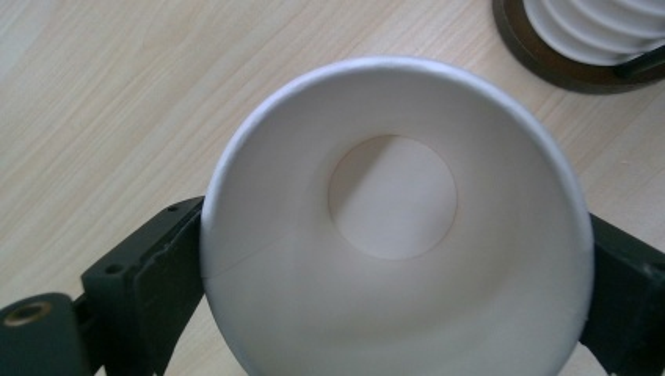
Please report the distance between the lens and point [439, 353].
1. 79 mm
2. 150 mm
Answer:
1
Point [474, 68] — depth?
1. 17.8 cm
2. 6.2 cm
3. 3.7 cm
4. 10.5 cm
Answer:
1
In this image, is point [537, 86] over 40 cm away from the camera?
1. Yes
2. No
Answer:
2
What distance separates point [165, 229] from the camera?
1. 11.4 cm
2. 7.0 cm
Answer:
2
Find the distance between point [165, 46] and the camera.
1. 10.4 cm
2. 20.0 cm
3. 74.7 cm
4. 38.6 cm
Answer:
2
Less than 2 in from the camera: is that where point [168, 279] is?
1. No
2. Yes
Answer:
1
